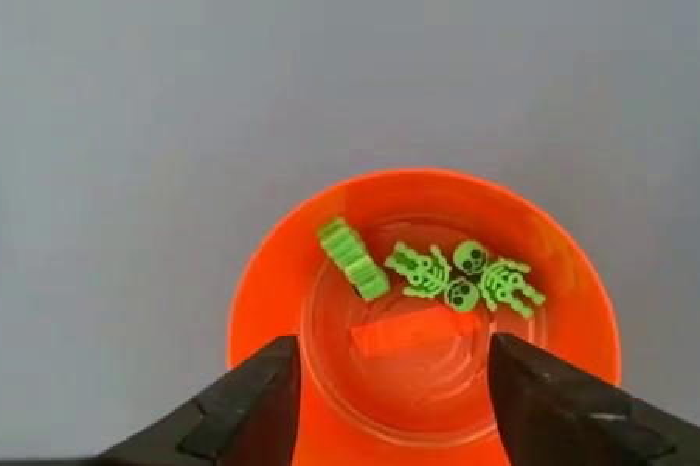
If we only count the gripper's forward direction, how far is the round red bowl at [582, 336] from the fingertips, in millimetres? 42
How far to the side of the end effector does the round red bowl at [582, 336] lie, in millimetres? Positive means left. -62
